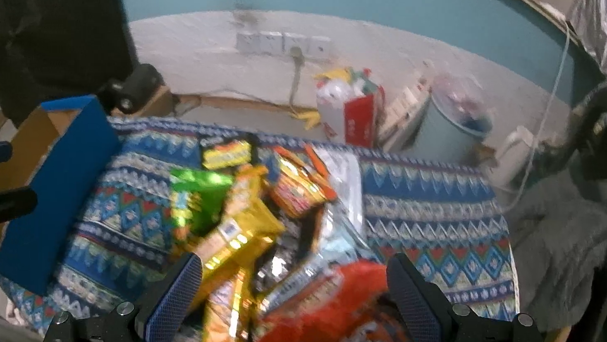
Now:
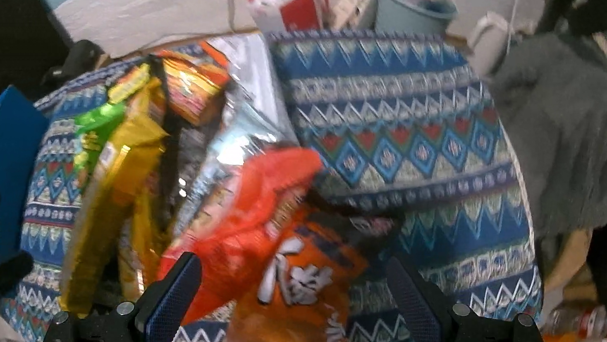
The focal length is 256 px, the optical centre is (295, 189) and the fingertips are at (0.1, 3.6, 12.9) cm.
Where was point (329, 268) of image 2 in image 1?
out of view
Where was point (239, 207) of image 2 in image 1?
[338, 297]
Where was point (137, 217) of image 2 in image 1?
[239, 283]
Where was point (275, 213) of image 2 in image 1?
[361, 304]
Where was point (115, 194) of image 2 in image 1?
[231, 264]
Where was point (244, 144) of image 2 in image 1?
[346, 253]
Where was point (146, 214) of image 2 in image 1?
[246, 282]
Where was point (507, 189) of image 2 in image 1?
[504, 299]
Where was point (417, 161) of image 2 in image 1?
[445, 274]
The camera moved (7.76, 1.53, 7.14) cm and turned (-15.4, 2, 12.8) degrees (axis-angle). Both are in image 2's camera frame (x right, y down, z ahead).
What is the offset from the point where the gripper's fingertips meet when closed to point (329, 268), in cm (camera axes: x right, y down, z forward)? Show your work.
Same point in image 1: out of view, so can't triangulate
Estimated depth ≈ 14.4 cm
Right of the camera ≈ 2.0 cm
Down from the camera ≈ 4.7 cm
From the fingertips = (right, down, depth) - fingertips = (2.0, 4.7, 14.4) - (0.1, 3.6, 12.9) = (1.9, 1.1, 1.5) cm
Would closing now pinch that exact spot? maybe
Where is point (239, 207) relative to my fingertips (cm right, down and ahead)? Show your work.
Same point in image 1: (338, 297)
Lens distortion: too large to triangulate
Estimated depth ≈ 15.0 cm
Right of the camera = (x - centre x) × depth / focal length = (239 - 295) × 15.0 / 256 = -3.3 cm
Down from the camera = (y - centre y) × depth / focal length = (207 - 189) × 15.0 / 256 = 1.1 cm
From the fingertips = (right, down, depth) - fingertips = (-3.3, 1.1, 15.0) - (0.1, 3.6, 12.9) = (-3.4, -2.5, 2.1) cm
Would closing now pinch that exact spot? no
